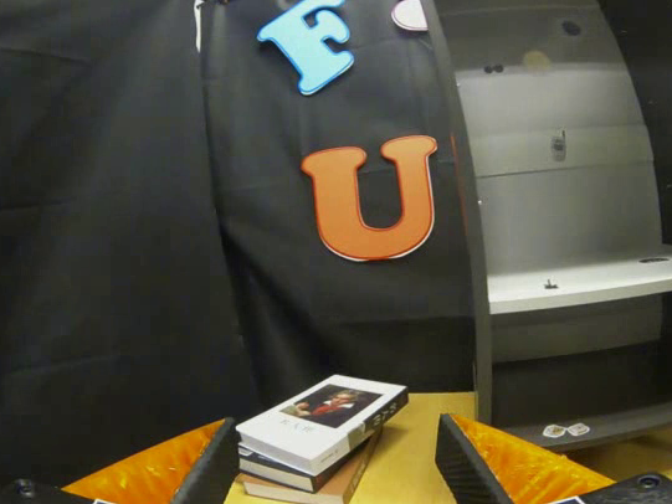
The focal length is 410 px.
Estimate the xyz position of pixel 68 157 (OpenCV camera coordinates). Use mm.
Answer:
(-547, -217, 656)

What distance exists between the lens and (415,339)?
82.2 centimetres

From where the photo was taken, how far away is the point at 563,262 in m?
0.58

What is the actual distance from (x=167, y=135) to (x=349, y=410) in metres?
0.79

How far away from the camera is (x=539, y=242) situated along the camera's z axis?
1.998 ft

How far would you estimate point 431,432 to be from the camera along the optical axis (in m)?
0.64

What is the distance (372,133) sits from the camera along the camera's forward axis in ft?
2.83

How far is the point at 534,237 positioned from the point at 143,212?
2.580 feet

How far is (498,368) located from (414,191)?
17.50 inches

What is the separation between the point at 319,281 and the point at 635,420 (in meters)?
0.70

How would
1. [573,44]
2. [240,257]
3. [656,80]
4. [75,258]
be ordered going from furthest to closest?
[240,257]
[75,258]
[573,44]
[656,80]

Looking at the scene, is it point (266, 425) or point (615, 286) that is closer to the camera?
point (615, 286)

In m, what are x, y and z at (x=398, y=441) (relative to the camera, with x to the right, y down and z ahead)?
(0.109, 0.388, 0.635)

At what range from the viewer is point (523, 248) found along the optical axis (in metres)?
0.62

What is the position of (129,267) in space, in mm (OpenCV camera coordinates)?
(-439, 38, 765)

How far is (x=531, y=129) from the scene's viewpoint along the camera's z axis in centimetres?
58.9

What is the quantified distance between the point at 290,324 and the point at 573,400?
673 millimetres

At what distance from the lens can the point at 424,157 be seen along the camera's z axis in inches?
32.22

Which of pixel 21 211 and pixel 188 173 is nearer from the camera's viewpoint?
pixel 21 211

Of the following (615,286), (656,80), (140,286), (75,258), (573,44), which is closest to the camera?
(615,286)

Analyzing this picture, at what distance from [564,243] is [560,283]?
0.796 feet

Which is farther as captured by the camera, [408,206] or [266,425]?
[408,206]

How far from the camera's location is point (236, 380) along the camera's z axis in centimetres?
95.6
